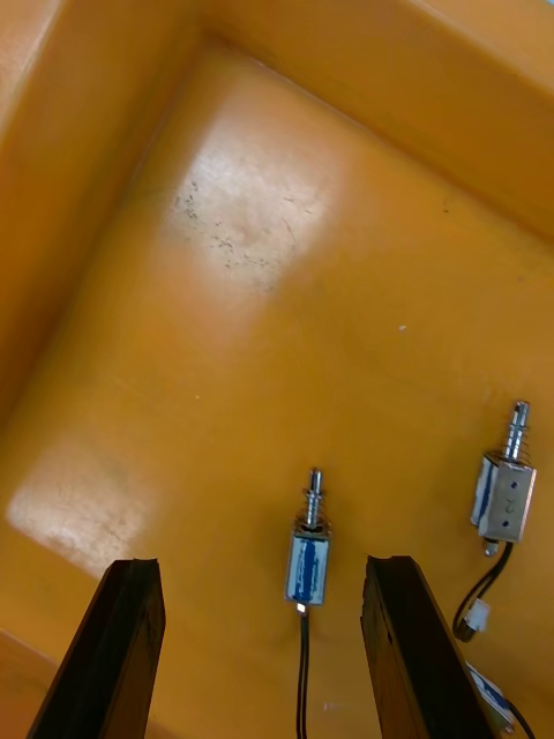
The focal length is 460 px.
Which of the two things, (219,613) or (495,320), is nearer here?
(495,320)

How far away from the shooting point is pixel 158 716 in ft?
0.685

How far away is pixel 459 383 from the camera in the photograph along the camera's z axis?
0.178 m

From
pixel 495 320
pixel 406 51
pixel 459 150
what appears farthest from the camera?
pixel 495 320

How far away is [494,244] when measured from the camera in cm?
17.0

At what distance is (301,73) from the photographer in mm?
160

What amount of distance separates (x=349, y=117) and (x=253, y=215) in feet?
0.165

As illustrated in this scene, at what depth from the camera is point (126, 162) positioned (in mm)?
172

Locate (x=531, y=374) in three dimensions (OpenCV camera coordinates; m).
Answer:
(0.103, 0.006, 0.175)

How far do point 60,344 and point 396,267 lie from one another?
0.139 meters

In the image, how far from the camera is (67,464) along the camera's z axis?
19.5cm

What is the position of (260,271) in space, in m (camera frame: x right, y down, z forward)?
(-0.002, -0.034, 0.177)

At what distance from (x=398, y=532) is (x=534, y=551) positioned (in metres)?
0.056

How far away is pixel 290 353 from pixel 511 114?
10.4 cm

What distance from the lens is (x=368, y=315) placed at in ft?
0.580

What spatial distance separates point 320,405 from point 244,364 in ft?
0.115

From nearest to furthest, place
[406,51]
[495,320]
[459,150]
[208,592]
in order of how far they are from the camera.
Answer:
[406,51]
[459,150]
[495,320]
[208,592]

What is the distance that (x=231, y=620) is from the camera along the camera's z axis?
19.9cm

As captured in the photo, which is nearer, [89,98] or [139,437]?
[89,98]

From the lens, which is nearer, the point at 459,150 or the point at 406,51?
the point at 406,51

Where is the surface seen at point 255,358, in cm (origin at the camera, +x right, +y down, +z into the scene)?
(-0.4, 0.0, 18.2)

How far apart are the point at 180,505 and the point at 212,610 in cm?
5.1

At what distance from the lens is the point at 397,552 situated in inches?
7.44
